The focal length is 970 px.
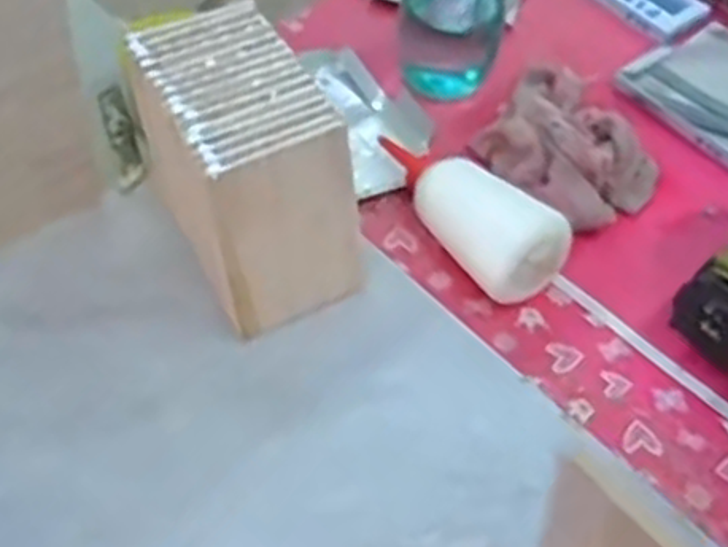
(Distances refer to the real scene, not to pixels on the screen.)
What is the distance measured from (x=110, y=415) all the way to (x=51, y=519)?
0.211ft

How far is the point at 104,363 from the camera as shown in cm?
55.0

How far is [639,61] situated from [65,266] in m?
0.475

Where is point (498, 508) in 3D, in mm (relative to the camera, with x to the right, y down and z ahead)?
(69, 120, 507)

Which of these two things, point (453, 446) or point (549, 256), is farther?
point (549, 256)

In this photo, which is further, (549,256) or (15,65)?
(549,256)

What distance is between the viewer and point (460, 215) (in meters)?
0.623

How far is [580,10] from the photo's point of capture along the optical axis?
836mm

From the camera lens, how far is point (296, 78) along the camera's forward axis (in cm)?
56.4

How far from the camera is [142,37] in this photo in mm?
571

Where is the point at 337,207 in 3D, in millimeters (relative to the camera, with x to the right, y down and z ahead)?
(-15, -38, 565)

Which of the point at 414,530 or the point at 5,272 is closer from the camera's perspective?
the point at 414,530

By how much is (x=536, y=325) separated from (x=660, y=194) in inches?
6.37

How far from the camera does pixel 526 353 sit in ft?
1.970

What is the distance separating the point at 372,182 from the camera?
2.245 feet

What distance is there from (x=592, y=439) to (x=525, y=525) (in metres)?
0.079

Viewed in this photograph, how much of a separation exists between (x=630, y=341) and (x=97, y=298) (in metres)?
0.328

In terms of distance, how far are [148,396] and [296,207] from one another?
13.5 centimetres

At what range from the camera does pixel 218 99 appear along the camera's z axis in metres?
0.544

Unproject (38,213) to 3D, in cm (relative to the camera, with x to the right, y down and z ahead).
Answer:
(-19.8, -3.6, 58.4)

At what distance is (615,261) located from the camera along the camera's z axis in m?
0.657
